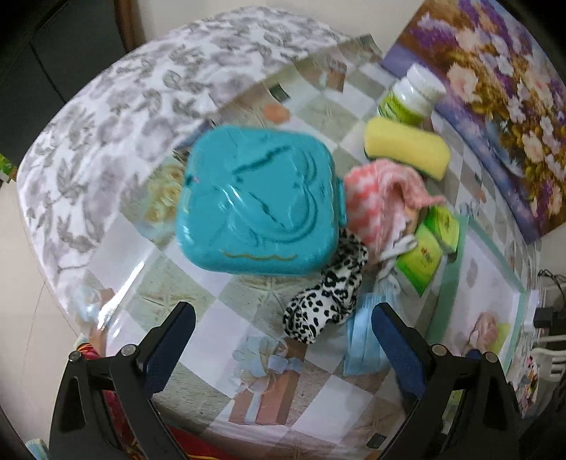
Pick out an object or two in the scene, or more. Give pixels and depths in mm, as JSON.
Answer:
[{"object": "counter", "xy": [198, 354], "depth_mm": 155}, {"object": "pink-and-white checked cloth", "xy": [374, 205], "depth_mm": 153}, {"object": "teal moulded plastic box", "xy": [261, 197], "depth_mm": 98}, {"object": "yellow sponge", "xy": [406, 149], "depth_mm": 175}]

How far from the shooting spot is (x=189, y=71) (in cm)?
21.5

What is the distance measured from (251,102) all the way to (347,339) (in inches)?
10.17

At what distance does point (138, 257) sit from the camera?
6.36 inches

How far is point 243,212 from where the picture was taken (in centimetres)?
9.5

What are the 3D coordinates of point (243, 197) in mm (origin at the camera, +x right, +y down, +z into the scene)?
(-17, -20, 95)

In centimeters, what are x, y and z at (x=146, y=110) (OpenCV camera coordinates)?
(-16.7, -16.3, 19.2)

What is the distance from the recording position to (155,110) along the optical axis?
194 mm

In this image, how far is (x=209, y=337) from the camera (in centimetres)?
16.1

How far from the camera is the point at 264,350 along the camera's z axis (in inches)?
6.50

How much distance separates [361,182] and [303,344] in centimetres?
14.5

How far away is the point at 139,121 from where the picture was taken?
0.188 meters

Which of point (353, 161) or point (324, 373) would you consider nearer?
point (324, 373)

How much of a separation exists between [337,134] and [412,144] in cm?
8.8

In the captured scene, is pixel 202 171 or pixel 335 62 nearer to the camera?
pixel 202 171

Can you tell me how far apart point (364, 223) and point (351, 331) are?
9.1 cm

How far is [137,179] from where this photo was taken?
17.5 cm

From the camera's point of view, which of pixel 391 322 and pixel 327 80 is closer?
pixel 391 322
